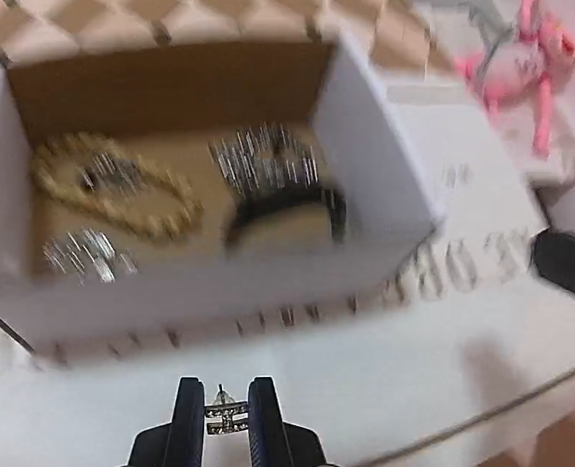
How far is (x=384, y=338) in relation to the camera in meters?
0.223

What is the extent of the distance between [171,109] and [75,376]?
0.148 meters

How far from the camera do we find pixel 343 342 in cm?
21.6

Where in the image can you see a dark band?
(291,200)

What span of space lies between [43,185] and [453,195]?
24.8cm

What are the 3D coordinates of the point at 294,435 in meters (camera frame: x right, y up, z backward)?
(0.002, -0.043, -0.089)

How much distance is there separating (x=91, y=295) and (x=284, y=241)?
112mm

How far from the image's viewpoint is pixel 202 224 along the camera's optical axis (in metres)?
0.227

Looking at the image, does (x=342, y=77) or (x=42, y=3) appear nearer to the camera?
(x=342, y=77)

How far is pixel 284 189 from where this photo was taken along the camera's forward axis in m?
0.233

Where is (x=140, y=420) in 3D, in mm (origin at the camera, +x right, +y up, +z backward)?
(-63, -81, -175)

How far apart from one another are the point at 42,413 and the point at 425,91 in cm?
33.4

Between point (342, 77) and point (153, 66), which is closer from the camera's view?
point (153, 66)

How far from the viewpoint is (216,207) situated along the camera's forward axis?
234mm

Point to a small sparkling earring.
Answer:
(225, 419)

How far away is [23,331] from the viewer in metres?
0.157

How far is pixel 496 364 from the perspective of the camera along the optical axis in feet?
0.762

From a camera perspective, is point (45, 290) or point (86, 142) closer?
point (45, 290)

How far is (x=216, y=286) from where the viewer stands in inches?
6.52
